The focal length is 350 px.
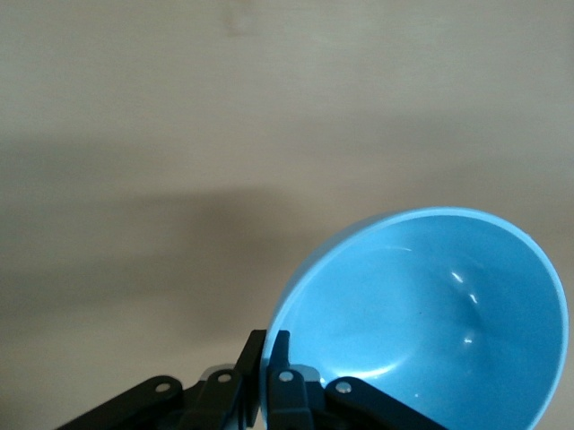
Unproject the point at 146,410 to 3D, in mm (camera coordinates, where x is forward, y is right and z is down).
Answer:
(100, -42, 56)

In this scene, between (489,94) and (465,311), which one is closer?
(465,311)

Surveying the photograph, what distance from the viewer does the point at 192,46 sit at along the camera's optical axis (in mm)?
237

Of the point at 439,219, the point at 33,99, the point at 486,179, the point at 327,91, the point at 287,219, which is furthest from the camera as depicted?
the point at 486,179

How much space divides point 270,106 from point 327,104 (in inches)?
1.82

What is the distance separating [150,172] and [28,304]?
0.447 ft

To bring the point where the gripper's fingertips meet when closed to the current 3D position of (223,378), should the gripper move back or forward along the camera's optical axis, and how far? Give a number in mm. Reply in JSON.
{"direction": "back", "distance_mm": 47}

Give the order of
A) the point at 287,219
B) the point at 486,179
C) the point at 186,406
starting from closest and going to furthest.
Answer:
the point at 186,406 < the point at 287,219 < the point at 486,179

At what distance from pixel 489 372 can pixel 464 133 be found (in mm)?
225

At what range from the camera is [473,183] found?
0.333 meters

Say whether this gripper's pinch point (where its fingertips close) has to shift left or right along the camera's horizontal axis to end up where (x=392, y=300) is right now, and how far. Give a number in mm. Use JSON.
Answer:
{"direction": "right", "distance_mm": 61}

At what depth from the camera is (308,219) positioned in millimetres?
300

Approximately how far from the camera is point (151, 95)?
24.0 centimetres

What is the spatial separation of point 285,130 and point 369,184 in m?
0.090

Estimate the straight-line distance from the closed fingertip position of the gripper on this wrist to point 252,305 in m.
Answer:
0.149

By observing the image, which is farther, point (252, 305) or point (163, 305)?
point (252, 305)

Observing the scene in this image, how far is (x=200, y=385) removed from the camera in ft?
0.386

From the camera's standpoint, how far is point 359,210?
0.310 m

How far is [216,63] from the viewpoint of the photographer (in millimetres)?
245

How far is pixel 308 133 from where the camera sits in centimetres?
27.7

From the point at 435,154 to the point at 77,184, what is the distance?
0.956ft

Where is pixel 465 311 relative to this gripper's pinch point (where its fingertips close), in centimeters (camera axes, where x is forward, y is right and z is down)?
(0.2, 9.5, -1.8)

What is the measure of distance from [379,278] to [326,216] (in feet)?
0.457

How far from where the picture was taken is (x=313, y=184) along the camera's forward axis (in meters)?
0.291

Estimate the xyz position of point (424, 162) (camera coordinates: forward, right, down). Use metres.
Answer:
(0.312, 0.121, -0.051)

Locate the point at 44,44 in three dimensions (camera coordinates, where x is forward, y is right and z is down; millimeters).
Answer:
(216, -154, -110)

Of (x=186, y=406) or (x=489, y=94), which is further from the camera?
(x=489, y=94)
